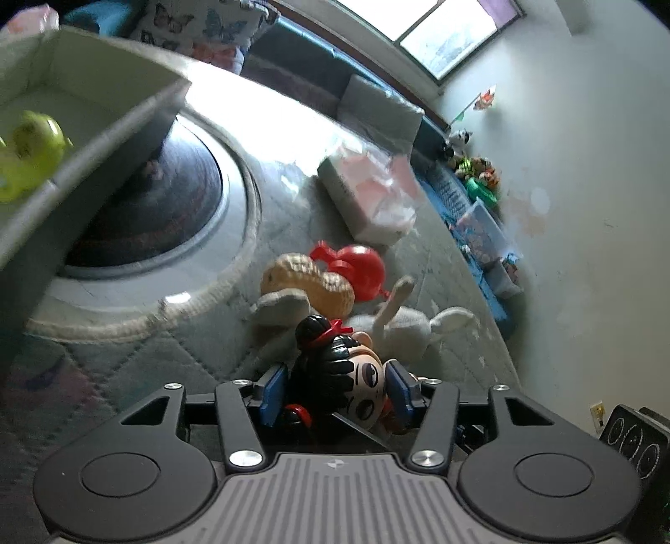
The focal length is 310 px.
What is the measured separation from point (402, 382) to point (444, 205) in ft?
7.179

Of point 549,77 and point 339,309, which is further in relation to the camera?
point 549,77

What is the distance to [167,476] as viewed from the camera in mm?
51

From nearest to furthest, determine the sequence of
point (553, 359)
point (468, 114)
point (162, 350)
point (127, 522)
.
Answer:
point (127, 522)
point (162, 350)
point (553, 359)
point (468, 114)

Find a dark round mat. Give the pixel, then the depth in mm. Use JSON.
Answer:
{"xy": [168, 209], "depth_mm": 208}

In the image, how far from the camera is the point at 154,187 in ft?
0.685

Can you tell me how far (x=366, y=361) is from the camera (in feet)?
0.480

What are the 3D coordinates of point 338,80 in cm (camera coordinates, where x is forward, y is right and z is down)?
(157.1, 0.9, -130.6)

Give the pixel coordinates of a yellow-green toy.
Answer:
(29, 155)

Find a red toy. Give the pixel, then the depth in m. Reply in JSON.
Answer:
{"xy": [356, 268], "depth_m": 0.244}

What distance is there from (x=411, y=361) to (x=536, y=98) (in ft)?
8.716

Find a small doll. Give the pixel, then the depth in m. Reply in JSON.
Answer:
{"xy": [364, 377], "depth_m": 0.142}

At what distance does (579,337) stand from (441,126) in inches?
80.69

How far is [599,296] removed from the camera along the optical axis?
4.535ft

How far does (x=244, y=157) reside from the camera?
1.004ft

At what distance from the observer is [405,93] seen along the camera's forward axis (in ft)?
7.136

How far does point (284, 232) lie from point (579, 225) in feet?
6.737

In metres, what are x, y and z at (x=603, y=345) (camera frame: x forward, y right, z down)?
(1.323, 1.555, 0.287)

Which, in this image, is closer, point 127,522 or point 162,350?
point 127,522

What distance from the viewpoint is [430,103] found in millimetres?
2499

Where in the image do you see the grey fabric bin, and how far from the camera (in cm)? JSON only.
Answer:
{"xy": [105, 126], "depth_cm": 19.0}

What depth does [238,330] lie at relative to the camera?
7.74 inches

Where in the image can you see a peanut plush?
[310, 285]
